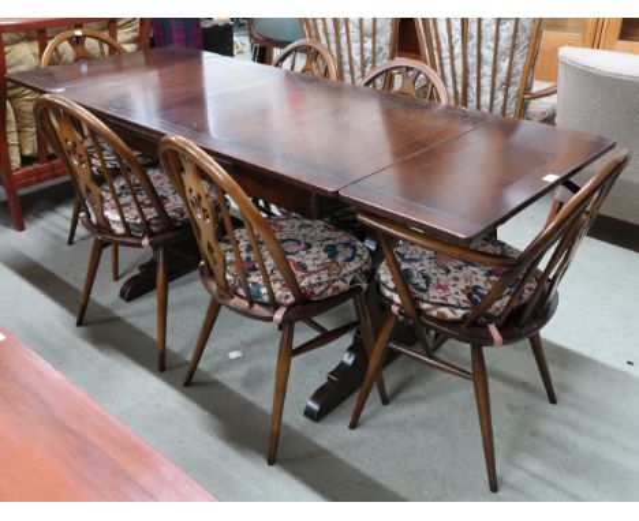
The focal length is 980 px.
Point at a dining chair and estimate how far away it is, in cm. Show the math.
Pixel: (478, 293)
Edges: (350, 424), (628, 157)
Apparent size = sqrt((628 - 350)^2 + (424 - 157)^2) = 385 px
Physical size: about 103.8 cm
Distance = focal length * physical size / apparent size = 980 * 103.8 / 385 = 264.2 cm
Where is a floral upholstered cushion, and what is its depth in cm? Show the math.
Pixel: (449, 281)
Edges: (378, 277), (535, 285)
Apparent size = sqrt((535 - 378)^2 + (285 - 277)^2) = 157 px
Physical size: about 43.6 cm
Distance = focal length * physical size / apparent size = 980 * 43.6 / 157 = 272.2 cm
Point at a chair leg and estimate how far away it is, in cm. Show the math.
Pixel: (484, 412)
Edges: (475, 345), (494, 491)
Apparent size = sqrt((494 - 475)^2 + (491 - 345)^2) = 147 px
Physical size: about 40.1 cm
Distance = focal length * physical size / apparent size = 980 * 40.1 / 147 = 267.3 cm
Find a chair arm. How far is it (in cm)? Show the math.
Pixel: (433, 242)
Edges: (358, 217), (515, 265)
Apparent size = sqrt((515 - 358)^2 + (265 - 217)^2) = 164 px
Physical size: about 40.8 cm
Distance = focal length * physical size / apparent size = 980 * 40.8 / 164 = 243.8 cm
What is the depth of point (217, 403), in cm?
306.9
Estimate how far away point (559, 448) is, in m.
2.892
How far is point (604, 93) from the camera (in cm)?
355.9
